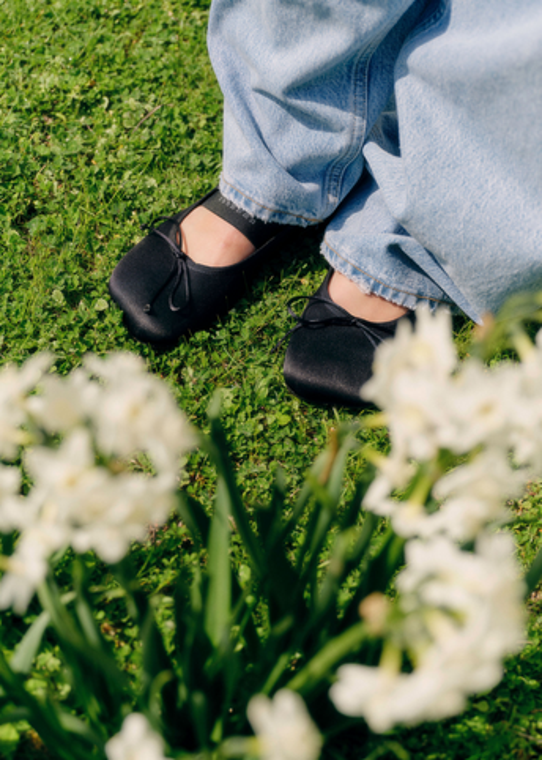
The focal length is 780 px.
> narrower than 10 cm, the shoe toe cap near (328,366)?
Yes
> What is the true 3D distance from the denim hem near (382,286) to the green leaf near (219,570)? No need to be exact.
Best guess: 34 cm.
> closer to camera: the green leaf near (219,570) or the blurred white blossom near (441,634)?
I'd say the blurred white blossom.
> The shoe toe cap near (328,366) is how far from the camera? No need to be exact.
72 cm, roughly.
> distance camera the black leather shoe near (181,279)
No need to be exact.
Around 74 cm.
